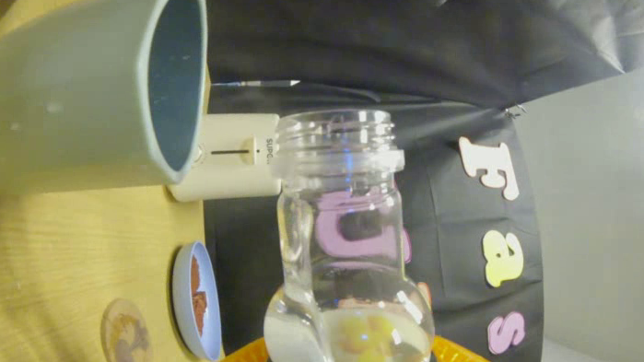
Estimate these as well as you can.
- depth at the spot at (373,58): 906 mm
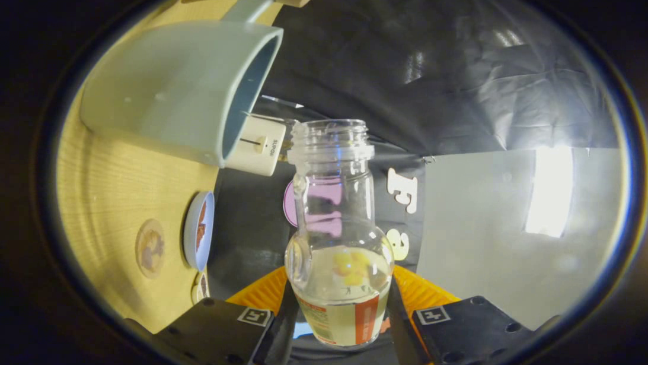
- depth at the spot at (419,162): 1527 mm
